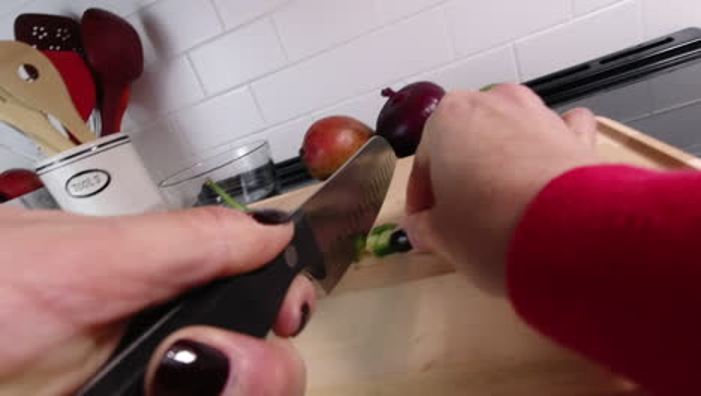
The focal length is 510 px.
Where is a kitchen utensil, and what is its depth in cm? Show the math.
Pixel: (111, 59)
Endpoints: (105, 11), (117, 131)
Apparent span = sqrt((117 - 105)**2 + (131 - 11)**2) = 121 px
True span ~ 14.8 cm
Depth = focal length * true span / apparent span = 510 * 14.8 / 121 = 62.4 cm
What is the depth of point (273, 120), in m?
0.697
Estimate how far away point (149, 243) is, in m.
0.264
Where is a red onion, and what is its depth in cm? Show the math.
Pixel: (408, 114)
Endpoints: (391, 144), (427, 81)
Apparent span = sqrt((427 - 391)**2 + (144 - 81)**2) = 73 px
True span ~ 7.6 cm
Depth = focal length * true span / apparent span = 510 * 7.6 / 73 = 53.1 cm
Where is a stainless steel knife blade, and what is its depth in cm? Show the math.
Pixel: (348, 207)
Endpoints: (316, 278), (381, 138)
Apparent span = sqrt((381 - 316)**2 + (278 - 138)**2) = 154 px
True span ~ 11.1 cm
Depth = focal length * true span / apparent span = 510 * 11.1 / 154 = 36.8 cm
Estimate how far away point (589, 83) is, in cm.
58.2
